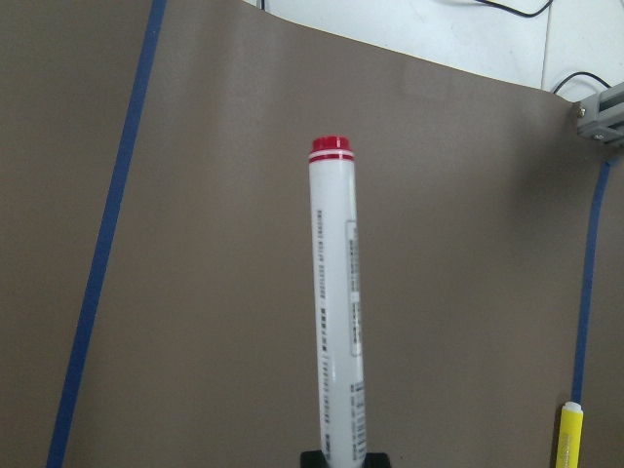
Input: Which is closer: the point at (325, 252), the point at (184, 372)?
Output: the point at (325, 252)
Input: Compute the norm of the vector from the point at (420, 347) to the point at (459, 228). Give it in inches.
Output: roughly 4.0 inches
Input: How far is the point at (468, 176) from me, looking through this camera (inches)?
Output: roughly 15.0 inches
